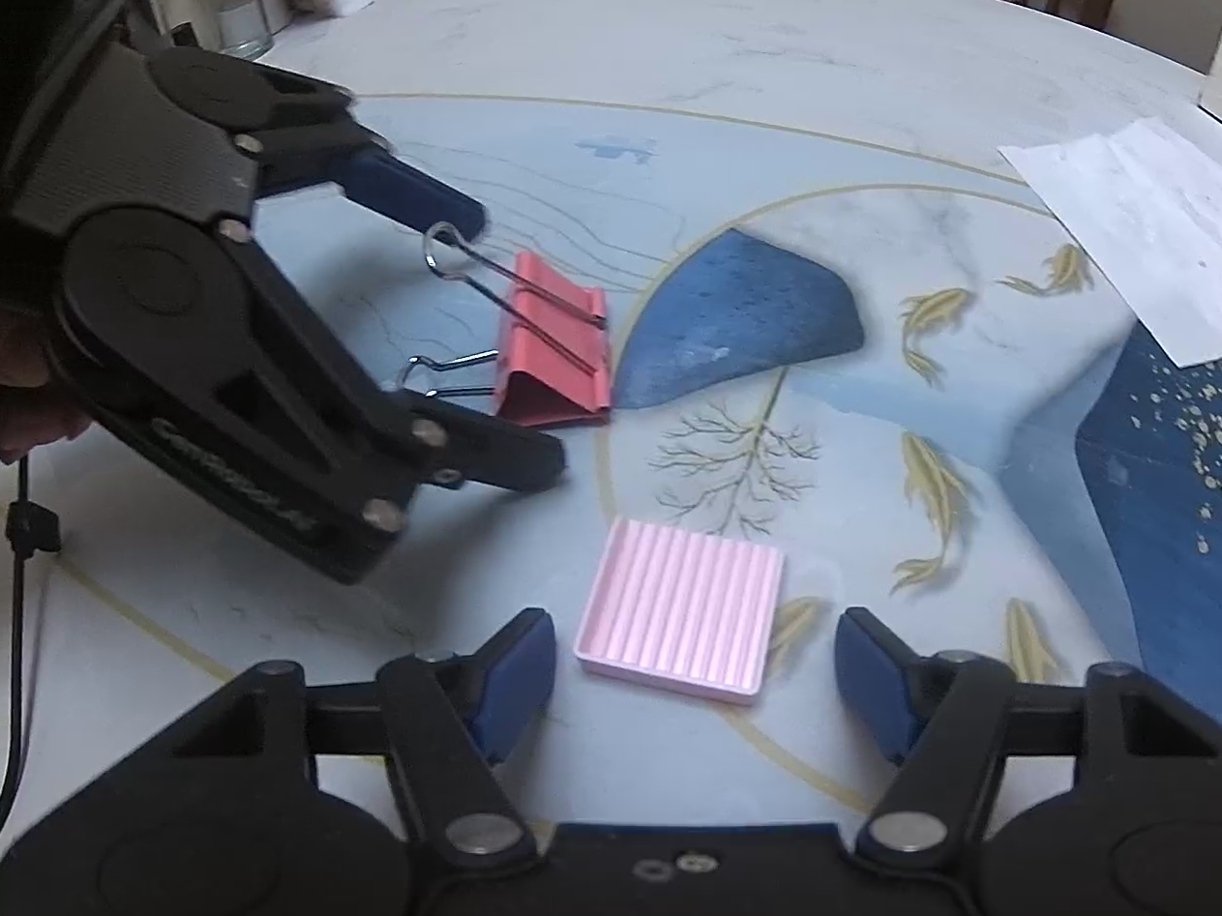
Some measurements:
Report the depth value at the pink ribbed block. Give it in millimetres. Answer in a sentence.
The camera's distance to the pink ribbed block comes out to 166 mm.

gripper aperture needed for the pink ribbed block (millimetres)? Answer in a sentence.
The pink ribbed block is approximately 43 mm in width.

